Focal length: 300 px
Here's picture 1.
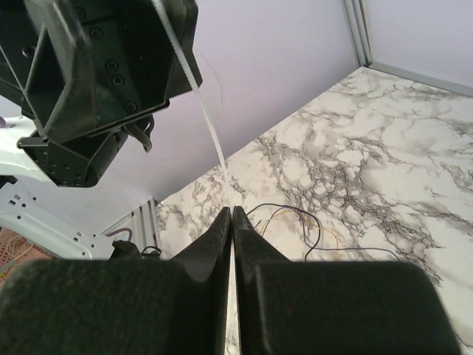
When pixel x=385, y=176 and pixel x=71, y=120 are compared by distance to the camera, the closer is pixel x=71, y=120.
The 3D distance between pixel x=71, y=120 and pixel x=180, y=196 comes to six hundred ninety-three millimetres.
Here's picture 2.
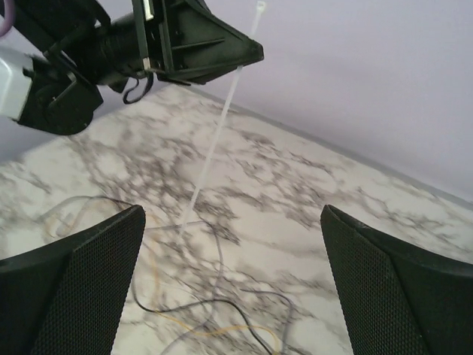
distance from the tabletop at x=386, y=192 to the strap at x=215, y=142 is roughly three hundred seventy-three millimetres
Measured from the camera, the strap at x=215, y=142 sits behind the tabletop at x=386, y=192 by one hundred twenty-nine millimetres.
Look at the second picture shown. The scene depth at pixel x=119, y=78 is three hundred twenty-five millimetres.
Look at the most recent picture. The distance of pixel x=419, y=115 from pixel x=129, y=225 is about five hundred seventy-four millimetres.
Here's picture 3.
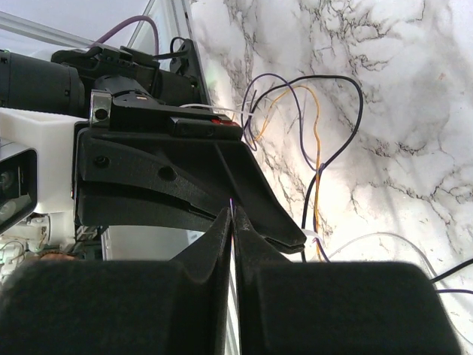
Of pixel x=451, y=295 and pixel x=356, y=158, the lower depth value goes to pixel x=451, y=295.
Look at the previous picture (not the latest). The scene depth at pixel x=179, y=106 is eight hundred sixteen millimetres.
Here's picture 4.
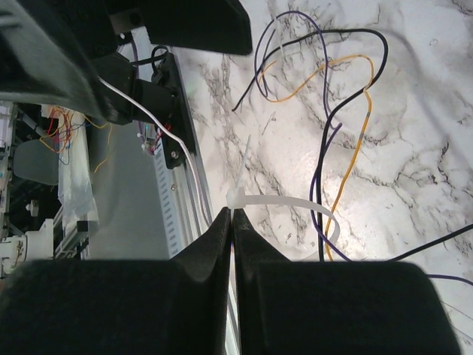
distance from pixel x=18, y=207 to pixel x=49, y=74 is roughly three thousand one hundred forty-seven millimetres
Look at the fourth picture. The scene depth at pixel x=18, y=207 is two thousand five hundred ninety-three millimetres.
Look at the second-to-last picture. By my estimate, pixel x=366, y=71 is two hundred fifty-one millimetres from the camera.
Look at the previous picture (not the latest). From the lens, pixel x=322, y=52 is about two hundred eighty-seven millimetres away.
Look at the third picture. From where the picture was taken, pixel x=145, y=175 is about one hundred fifty-two millimetres away.
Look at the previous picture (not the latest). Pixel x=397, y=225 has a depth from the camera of two hundred twenty-six millimetres.
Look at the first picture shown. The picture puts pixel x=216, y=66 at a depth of seven hundred twenty-seven millimetres.
